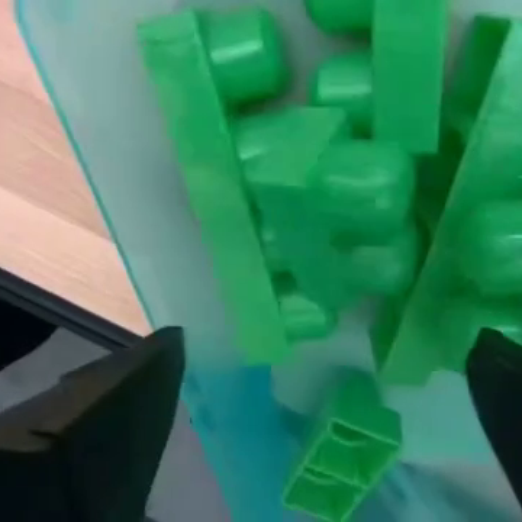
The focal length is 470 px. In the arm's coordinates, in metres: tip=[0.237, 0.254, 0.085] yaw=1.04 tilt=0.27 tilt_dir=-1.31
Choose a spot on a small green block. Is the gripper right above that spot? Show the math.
Small green block: at (337, 445)
Where the gripper would land: (355, 184)
Gap right in the picture ≈ 0.003 m
Gap up in the picture ≈ -0.086 m
Picture right, in the arm's axes = (cos(yaw), sin(yaw)) = (cos(1.04), sin(1.04)) = (0.506, 0.862)
Picture up, in the arm's axes = (-sin(yaw), cos(yaw)) = (-0.862, 0.506)
Move = gap right × picture right + gap up × picture up = 0.003 × (0.506, 0.862) + (-0.086) × (-0.862, 0.506) = (0.076, -0.041) m
New position = tip + move = (0.237, 0.254) + (0.076, -0.041) = (0.313, 0.213) m
Length of the move = √(0.076² + (-0.041)²) = 0.086 m
Lined up (within 0.02 m)? 0.086 ≥ 0.02, so no
